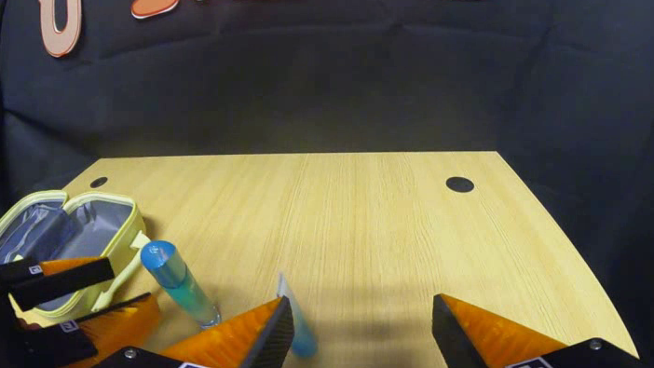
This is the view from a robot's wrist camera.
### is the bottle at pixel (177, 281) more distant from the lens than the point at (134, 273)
nope

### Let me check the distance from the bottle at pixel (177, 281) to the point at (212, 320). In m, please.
about 0.094 m

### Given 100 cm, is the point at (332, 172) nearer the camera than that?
yep

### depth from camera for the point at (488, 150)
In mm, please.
about 633 mm

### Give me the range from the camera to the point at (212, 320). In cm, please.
about 30.5 cm

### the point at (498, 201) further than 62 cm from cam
nope

